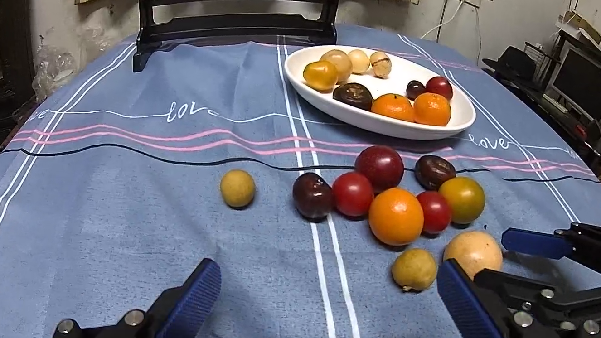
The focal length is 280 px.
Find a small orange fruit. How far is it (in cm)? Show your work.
Location: (396, 212)
Edges: (396, 187), (396, 245)
Apparent span = 245 - 187 = 58 px
Real span ≈ 3.8 cm
Distance = focal length * real span / apparent span = 280 * 3.8 / 58 = 18.3 cm
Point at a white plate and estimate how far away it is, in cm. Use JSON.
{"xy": [404, 71], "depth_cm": 42.2}
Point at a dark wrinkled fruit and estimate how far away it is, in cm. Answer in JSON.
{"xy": [432, 169], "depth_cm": 23.1}
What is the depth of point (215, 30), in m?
0.416
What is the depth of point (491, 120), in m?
0.375
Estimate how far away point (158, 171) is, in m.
0.197
